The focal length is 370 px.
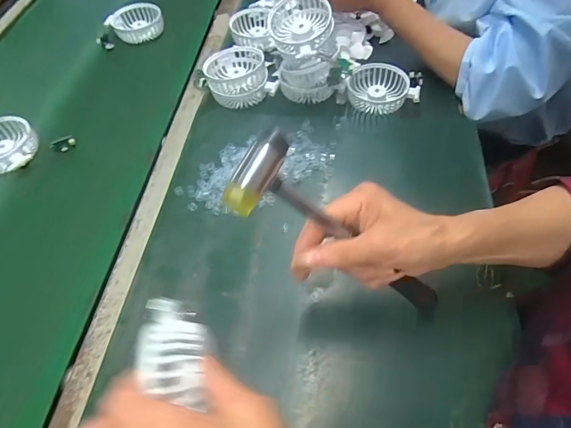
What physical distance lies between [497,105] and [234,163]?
36.6 centimetres

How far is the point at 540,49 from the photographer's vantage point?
446 mm

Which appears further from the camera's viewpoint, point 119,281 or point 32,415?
point 32,415

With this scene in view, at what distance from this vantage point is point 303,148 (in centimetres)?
51.1

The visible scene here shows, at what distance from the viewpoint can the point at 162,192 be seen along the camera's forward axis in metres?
0.48

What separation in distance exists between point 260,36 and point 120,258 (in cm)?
42.3

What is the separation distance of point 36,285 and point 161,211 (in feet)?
1.40

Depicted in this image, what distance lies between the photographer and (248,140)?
522mm

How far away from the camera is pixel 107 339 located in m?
0.40

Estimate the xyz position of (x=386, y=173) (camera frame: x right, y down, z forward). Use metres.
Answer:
(0.147, -0.060, 0.536)

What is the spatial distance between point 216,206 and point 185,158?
95mm

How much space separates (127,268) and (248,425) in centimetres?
29.3

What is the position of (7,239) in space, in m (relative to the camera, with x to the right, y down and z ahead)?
(-0.480, 0.044, 0.691)

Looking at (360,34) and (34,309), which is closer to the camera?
(360,34)

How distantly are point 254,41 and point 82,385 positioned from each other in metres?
0.52

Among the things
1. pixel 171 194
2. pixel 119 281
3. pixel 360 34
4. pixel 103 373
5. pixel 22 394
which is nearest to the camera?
pixel 103 373

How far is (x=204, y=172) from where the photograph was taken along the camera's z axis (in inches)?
19.69

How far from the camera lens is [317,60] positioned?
19.81 inches

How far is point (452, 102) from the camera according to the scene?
53.4 cm

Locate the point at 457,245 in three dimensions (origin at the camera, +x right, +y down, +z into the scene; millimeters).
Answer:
(136, 25, 286)

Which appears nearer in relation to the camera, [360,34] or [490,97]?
[490,97]

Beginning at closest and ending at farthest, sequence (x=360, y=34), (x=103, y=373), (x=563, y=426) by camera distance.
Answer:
(x=563, y=426) → (x=103, y=373) → (x=360, y=34)

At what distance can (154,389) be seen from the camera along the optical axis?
9.51 inches
